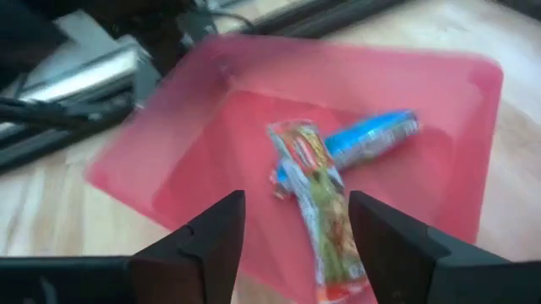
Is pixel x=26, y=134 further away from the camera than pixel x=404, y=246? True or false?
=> true
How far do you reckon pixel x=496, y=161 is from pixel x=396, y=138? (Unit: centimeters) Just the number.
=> 7.3
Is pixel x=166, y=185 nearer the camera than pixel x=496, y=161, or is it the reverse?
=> pixel x=496, y=161
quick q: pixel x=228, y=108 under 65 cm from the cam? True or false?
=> true
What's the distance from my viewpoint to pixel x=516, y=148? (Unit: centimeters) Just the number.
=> 20.6
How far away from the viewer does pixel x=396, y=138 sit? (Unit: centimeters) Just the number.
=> 21.4
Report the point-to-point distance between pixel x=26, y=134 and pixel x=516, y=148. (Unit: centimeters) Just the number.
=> 54.8
